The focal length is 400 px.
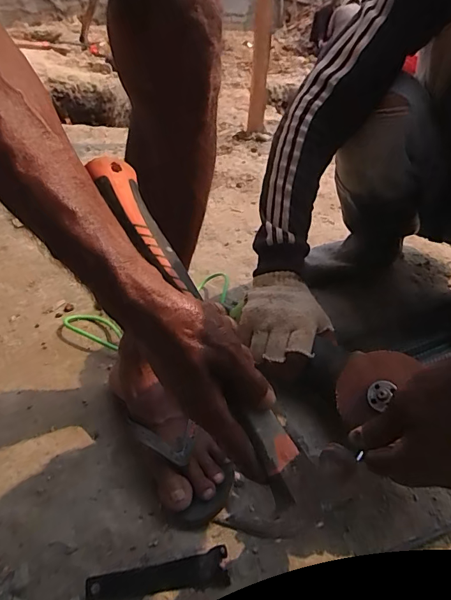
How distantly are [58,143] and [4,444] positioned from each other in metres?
0.394

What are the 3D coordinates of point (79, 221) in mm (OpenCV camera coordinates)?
(-93, -50, 254)

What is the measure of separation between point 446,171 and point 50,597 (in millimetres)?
759

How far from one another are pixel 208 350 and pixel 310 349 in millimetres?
235

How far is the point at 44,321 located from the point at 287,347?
1.591 feet

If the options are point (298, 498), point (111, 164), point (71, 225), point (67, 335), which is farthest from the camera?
point (67, 335)

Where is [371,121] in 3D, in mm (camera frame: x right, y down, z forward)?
(195, -238, 536)

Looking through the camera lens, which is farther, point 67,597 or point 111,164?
point 67,597

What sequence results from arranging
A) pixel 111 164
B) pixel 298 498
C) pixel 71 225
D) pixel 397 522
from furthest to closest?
1. pixel 397 522
2. pixel 111 164
3. pixel 298 498
4. pixel 71 225

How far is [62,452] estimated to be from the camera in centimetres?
49.2

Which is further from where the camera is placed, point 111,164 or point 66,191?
point 111,164

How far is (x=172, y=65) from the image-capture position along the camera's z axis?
35.1 centimetres

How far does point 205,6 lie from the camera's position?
0.308 metres

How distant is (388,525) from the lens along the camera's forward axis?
0.474 m

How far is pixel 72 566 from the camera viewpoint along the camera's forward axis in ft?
1.309

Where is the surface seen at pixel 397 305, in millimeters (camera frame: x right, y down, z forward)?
(348, 10, 831)

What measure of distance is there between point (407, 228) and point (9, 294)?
31.78 inches

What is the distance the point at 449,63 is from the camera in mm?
549

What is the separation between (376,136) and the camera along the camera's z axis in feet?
1.796

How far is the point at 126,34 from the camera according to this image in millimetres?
352

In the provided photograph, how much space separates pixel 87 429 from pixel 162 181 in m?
0.331

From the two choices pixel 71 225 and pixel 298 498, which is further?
pixel 298 498

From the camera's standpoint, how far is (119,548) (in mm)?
418
